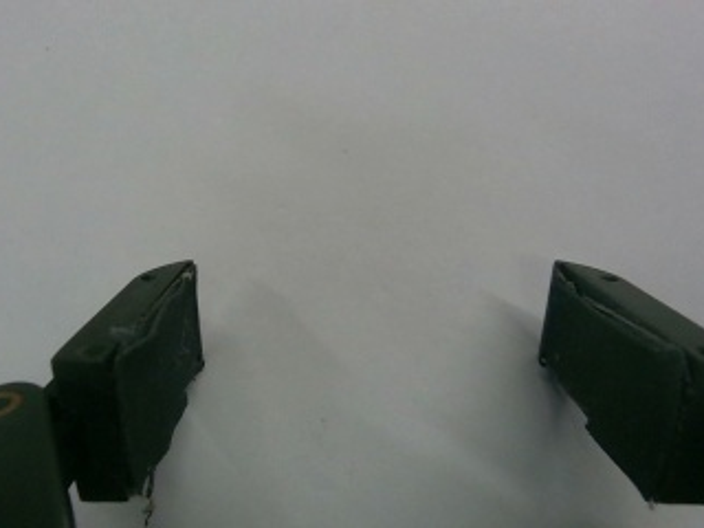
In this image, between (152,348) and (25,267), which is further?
(25,267)

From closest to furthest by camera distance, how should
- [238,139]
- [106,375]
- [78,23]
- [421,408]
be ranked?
[106,375] → [421,408] → [238,139] → [78,23]

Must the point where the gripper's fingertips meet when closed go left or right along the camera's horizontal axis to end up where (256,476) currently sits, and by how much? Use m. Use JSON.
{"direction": "left", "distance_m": 0.023}

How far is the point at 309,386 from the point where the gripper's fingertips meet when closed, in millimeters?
26

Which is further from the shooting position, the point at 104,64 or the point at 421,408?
the point at 104,64

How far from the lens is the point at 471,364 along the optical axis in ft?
0.35

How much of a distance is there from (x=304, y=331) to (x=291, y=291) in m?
0.01

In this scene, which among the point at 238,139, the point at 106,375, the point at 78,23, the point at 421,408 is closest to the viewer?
the point at 106,375

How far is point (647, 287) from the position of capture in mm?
117

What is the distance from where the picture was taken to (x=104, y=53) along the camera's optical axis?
14.9 centimetres

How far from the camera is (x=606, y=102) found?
147 millimetres

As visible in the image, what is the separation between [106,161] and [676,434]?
13.7 cm

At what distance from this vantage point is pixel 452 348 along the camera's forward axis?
107 millimetres

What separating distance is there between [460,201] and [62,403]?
0.327ft

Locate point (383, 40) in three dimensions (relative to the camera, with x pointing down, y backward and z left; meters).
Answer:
(-0.073, -0.156, -0.010)

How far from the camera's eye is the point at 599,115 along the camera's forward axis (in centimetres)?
14.4

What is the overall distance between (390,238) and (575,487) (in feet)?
0.21

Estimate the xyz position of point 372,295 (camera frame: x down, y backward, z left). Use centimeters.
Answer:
(0.7, -11.2, -0.5)

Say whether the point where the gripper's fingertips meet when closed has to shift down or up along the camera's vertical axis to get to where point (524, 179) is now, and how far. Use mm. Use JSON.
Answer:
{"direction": "up", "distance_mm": 29}

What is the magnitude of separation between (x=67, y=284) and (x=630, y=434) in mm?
116

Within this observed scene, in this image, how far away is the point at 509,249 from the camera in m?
0.12

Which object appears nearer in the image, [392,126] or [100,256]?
[100,256]

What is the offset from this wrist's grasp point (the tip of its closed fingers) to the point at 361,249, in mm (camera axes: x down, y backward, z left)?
(-10, -5, 2)

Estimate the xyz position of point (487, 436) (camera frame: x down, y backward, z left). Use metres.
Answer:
(0.035, -0.099, -0.028)

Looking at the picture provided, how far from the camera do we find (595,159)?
136 millimetres

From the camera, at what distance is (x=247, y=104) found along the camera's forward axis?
0.460 ft

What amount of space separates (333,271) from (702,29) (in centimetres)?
15.7
